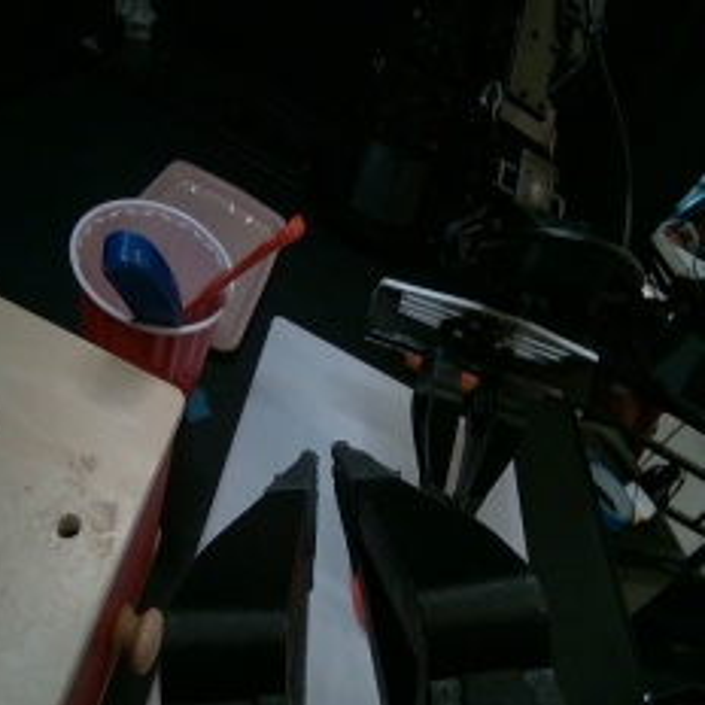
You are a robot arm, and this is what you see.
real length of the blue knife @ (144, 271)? 54 millimetres
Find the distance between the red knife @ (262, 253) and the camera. 246 millimetres
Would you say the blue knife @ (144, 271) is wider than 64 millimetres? nope
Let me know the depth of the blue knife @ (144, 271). 214 millimetres
